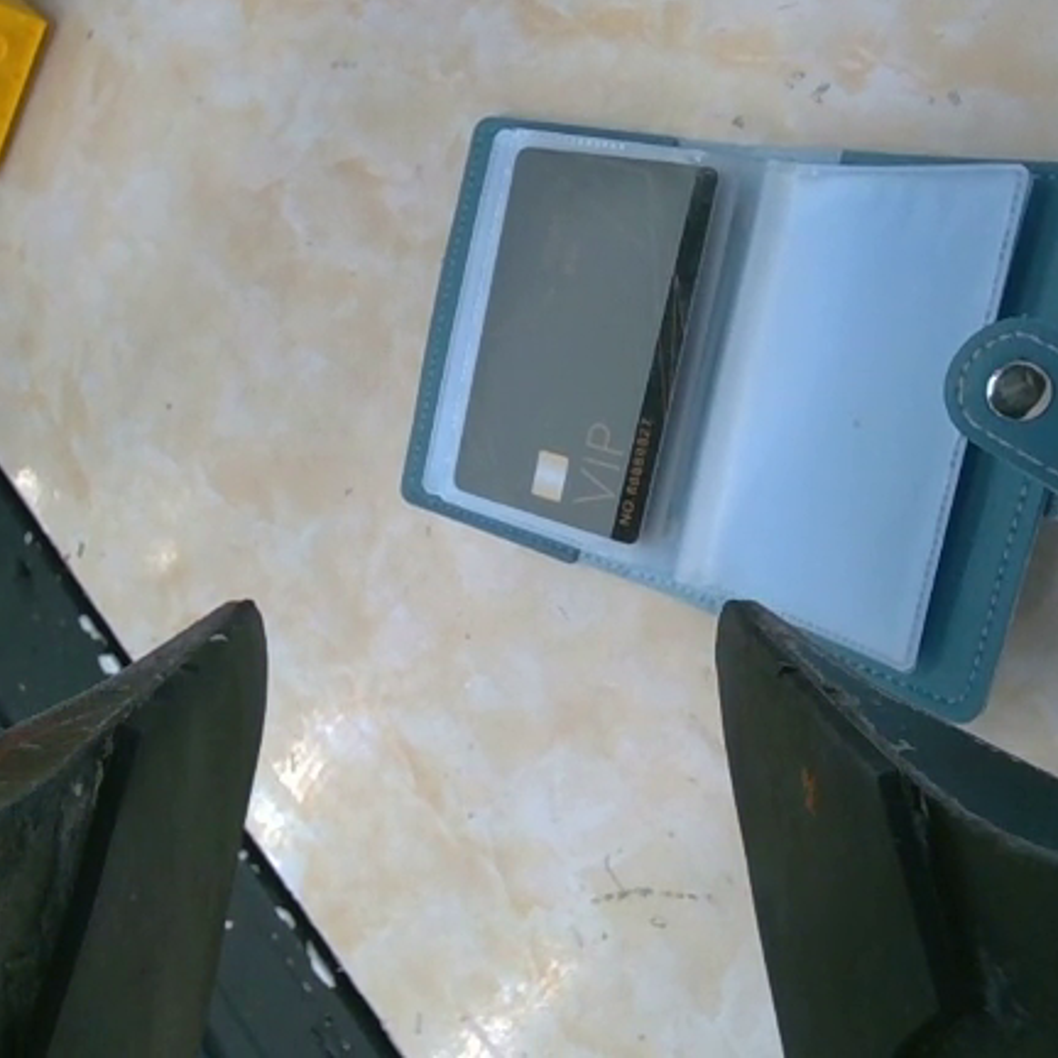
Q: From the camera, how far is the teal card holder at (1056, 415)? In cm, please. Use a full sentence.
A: The depth of the teal card holder at (1056, 415) is 16.7 centimetres.
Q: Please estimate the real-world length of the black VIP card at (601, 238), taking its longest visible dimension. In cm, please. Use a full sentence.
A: A ruler laid along the black VIP card at (601, 238) would read about 8.5 centimetres.
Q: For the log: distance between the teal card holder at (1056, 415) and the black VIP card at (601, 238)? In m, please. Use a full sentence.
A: distance from the teal card holder at (1056, 415) to the black VIP card at (601, 238) is roughly 0.112 metres
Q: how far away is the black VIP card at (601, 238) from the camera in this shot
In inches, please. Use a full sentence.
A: From the lens, the black VIP card at (601, 238) is about 9.6 inches away.
